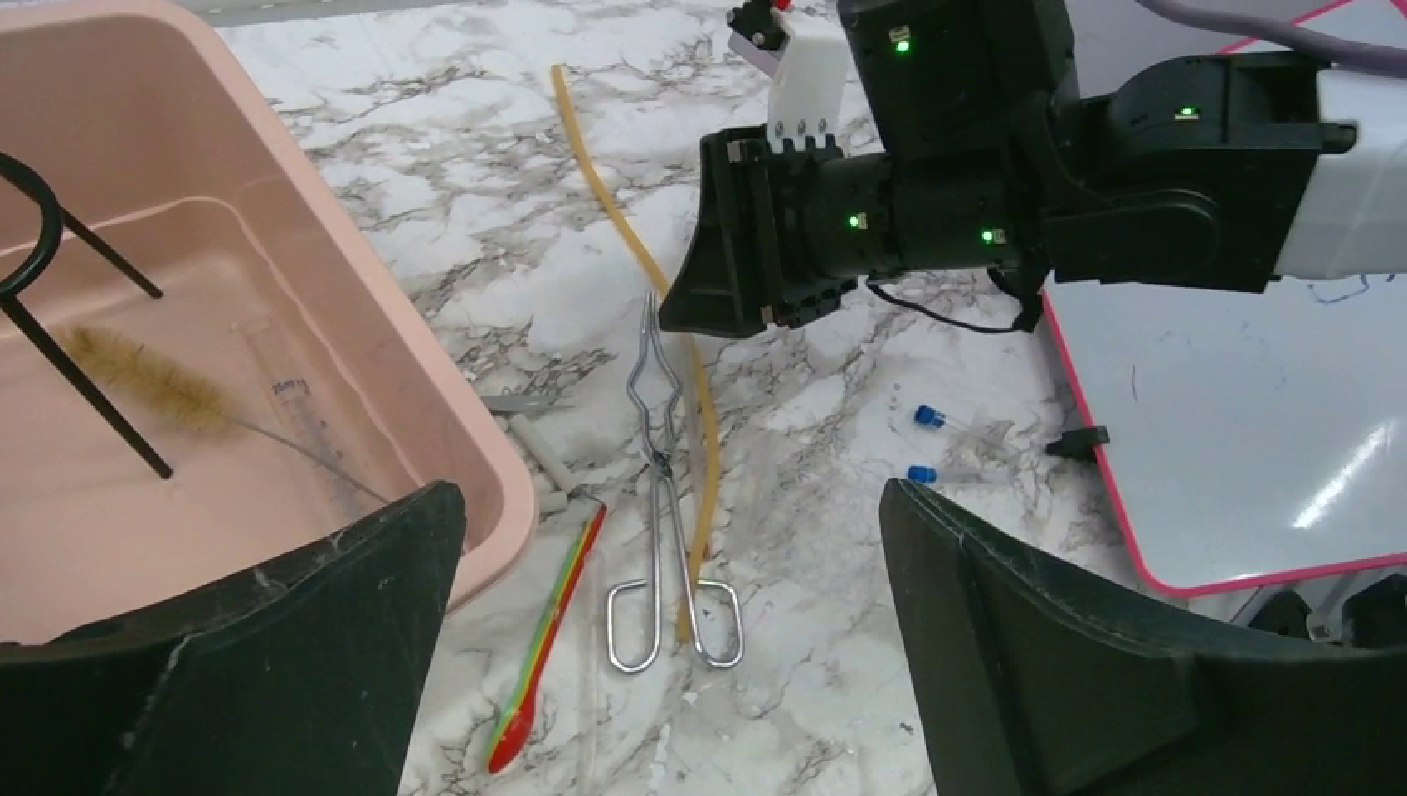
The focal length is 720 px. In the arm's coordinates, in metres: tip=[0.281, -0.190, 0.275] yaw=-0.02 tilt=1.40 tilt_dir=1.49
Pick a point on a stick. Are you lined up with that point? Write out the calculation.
Stick: pixel (550, 637)
Going straight down, the gripper lands at: (540, 687)
Error right in the picture ≈ 0.003 m
Error up in the picture ≈ 0.024 m
Picture right, in the arm's axes = (cos(yaw), sin(yaw)) = (cos(-0.02), sin(-0.02)) = (1.000, -0.020)
Picture up, in the arm's axes = (-sin(yaw), cos(yaw)) = (0.020, 1.000)
Move = error right × picture right + error up × picture up = 0.003 × (1.000, -0.020) + 0.024 × (0.020, 1.000) = (0.003, 0.024) m
Goal = tip + move = (0.281, -0.190) + (0.003, 0.024) = (0.284, -0.166) m
Length of the move = √(0.003² + 0.024²) = 0.024 m
Lined up (within 0.02 m)? 0.024 ≥ 0.02, so no
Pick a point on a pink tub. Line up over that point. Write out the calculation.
Pink tub: pixel (399, 355)
Going straight down, the gripper lands at: (540, 687)
Error right in the picture ≈ -0.080 m
Error up in the picture ≈ 0.099 m
Picture right, in the arm's axes = (cos(yaw), sin(yaw)) = (cos(-0.02), sin(-0.02)) = (1.000, -0.020)
Picture up, in the arm's axes = (-sin(yaw), cos(yaw)) = (0.020, 1.000)
Move = error right × picture right + error up × picture up = -0.080 × (1.000, -0.020) + 0.099 × (0.020, 1.000) = (-0.078, 0.101) m
Goal = tip + move = (0.281, -0.190) + (-0.078, 0.101) = (0.203, -0.089) m
Length of the move = √((-0.078)² + 0.101²) = 0.128 m
Lined up to begin with (within 0.02 m)? 0.128 ≥ 0.02, so no
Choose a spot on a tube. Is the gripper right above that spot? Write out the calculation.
Tube: pixel (639, 249)
Going straight down, the gripper lands at: (540, 687)
Error right in the picture ≈ 0.036 m
Error up in the picture ≈ 0.288 m
Picture right, in the arm's axes = (cos(yaw), sin(yaw)) = (cos(-0.02), sin(-0.02)) = (1.000, -0.020)
Picture up, in the arm's axes = (-sin(yaw), cos(yaw)) = (0.020, 1.000)
Move = error right × picture right + error up × picture up = 0.036 × (1.000, -0.020) + 0.288 × (0.020, 1.000) = (0.042, 0.287) m
Goal = tip + move = (0.281, -0.190) + (0.042, 0.287) = (0.323, 0.097) m
Length of the move = √(0.042² + 0.287²) = 0.290 m
Lined up (within 0.02 m)? 0.290 ≥ 0.02, so no
